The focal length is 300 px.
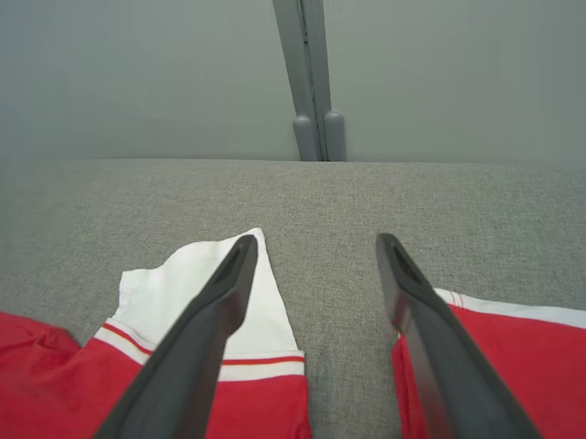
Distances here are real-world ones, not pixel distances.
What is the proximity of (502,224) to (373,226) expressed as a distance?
10.3 cm

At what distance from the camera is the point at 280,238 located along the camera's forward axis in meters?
0.26

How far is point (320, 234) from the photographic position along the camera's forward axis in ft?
0.84

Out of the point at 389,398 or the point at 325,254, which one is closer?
the point at 389,398

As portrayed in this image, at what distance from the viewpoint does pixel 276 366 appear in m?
0.20

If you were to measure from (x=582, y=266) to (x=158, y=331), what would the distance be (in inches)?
12.24

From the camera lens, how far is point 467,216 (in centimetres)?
24.9

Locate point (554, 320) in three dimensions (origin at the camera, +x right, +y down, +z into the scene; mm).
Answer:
(166, 64, 181)

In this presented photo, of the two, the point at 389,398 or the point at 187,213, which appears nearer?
the point at 389,398

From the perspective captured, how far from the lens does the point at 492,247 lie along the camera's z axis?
22.7 centimetres

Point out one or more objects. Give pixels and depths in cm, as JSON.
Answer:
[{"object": "sleeve", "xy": [158, 292], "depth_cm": 24.1}]

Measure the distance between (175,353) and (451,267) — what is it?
0.21 m

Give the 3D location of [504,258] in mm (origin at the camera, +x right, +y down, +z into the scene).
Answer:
(160, 30, 220)

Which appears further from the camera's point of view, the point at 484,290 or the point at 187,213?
the point at 187,213

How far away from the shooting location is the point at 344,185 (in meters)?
0.29

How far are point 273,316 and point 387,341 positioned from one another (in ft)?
0.26

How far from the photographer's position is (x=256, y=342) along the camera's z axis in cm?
20.8

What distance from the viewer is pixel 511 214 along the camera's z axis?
24.4 centimetres
